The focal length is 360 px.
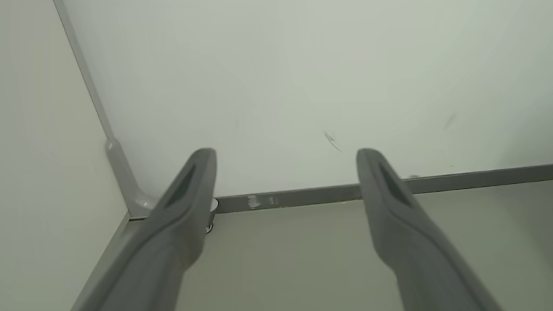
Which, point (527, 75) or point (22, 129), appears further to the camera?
point (527, 75)

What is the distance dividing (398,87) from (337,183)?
0.875ft

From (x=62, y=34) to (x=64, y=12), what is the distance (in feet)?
0.14

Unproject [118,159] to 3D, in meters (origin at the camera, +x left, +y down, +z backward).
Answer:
(0.325, 0.008, -0.748)

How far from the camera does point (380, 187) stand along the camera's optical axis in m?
0.09

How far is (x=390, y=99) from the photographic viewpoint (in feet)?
2.36

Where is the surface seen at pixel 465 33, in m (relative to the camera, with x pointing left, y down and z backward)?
(-0.362, -0.232, -0.637)

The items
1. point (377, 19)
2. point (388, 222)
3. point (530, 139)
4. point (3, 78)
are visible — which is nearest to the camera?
point (388, 222)

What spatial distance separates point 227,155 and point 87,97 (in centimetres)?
30.0

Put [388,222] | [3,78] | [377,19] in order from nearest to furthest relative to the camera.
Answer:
[388,222] < [3,78] < [377,19]

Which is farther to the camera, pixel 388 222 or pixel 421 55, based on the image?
pixel 421 55

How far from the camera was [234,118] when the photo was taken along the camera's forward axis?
74.4cm

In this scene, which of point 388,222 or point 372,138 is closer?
point 388,222

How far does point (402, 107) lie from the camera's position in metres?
0.73

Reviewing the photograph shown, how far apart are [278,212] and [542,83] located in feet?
2.09

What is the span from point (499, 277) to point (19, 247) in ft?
2.51

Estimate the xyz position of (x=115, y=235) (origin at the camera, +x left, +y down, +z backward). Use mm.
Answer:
(321, 158, -745)

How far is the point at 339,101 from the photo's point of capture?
724 millimetres

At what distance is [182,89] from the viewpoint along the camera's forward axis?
2.322ft

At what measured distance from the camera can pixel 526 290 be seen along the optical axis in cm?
60.7

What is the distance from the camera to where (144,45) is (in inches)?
25.97

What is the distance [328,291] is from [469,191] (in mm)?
424

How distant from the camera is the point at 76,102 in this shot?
64.6cm
